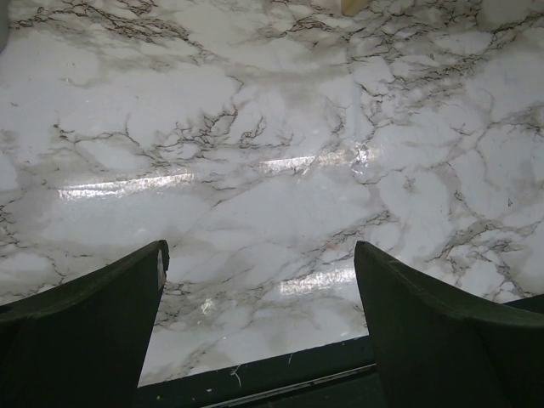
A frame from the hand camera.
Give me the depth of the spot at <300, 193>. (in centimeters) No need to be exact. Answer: Its depth is about 31 cm.
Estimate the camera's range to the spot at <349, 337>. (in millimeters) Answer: Close to 319 mm.
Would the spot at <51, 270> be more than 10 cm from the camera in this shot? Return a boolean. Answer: True
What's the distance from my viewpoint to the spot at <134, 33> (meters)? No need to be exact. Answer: Close to 0.28 m.
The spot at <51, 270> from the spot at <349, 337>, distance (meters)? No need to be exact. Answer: roughly 0.27 m
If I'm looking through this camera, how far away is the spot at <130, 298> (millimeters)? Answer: The camera is 112 mm from the spot at <130, 298>.
